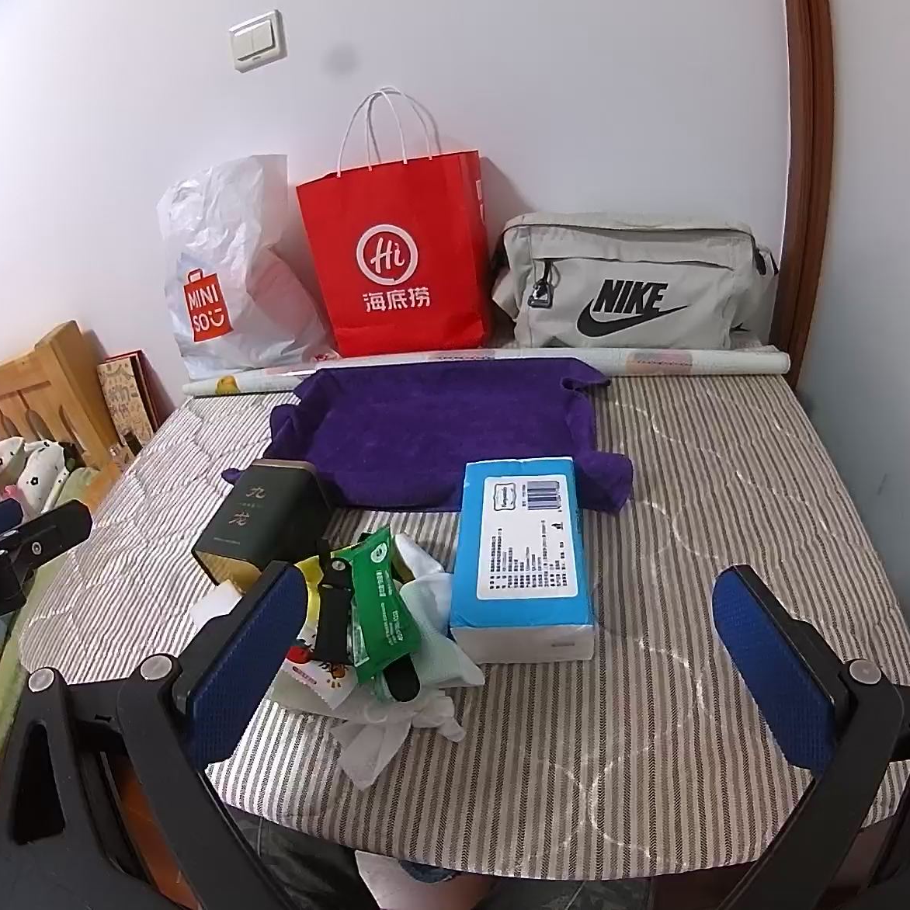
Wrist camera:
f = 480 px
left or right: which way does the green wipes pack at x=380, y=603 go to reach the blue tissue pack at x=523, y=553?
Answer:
Right
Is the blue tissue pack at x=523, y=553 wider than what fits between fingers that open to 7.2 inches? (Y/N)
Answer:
N
